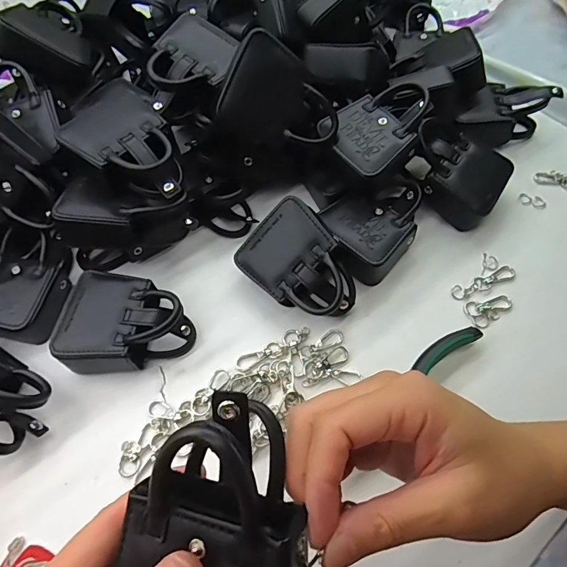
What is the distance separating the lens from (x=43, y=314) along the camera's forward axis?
0.34m

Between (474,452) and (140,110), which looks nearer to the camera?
(474,452)

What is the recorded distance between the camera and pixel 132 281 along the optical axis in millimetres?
339

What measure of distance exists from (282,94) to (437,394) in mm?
268

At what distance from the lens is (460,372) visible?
33.8 cm

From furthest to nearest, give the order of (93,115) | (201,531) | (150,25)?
(150,25)
(93,115)
(201,531)

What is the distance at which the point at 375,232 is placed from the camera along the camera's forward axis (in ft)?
1.17

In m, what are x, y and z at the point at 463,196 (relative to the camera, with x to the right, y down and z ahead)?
(0.159, -0.077, 0.371)

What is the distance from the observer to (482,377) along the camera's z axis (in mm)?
342

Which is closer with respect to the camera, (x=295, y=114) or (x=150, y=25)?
(x=295, y=114)

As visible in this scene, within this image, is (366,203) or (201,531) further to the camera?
(366,203)

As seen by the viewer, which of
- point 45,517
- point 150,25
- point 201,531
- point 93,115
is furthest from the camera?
point 150,25

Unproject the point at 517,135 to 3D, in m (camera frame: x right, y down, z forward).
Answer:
(0.260, -0.164, 0.465)

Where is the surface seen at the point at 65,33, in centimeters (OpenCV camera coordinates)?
(-21.1, -24.2, 40.6)

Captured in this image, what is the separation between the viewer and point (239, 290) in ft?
1.21

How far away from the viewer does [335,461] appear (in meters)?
0.16

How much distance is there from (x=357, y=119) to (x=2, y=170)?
0.30 m

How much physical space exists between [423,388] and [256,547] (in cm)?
8.9

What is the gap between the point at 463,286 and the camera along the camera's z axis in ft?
1.20

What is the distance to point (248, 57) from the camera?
32.6 cm

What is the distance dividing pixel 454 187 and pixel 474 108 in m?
0.12

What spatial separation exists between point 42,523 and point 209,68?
1.222 feet

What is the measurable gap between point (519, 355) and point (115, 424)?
333 mm
